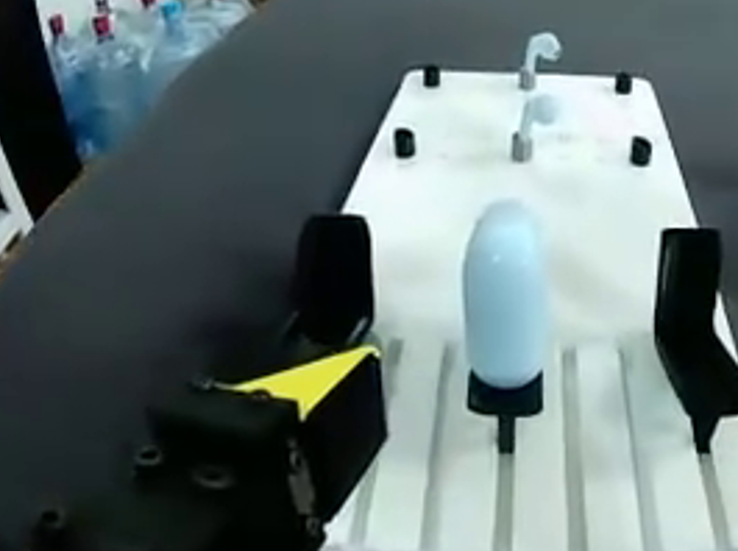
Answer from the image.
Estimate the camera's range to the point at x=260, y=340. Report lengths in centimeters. The camera is 22.7 cm from the point at x=260, y=340.
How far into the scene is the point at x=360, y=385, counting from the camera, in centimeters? Looks like 11.9 cm.
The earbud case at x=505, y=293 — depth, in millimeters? The camera is 152 mm from the earbud case at x=505, y=293.
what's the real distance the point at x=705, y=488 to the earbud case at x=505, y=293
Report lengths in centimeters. 8.3 cm or so.
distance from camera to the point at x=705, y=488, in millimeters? Looks like 144 mm.
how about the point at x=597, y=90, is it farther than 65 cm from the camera No
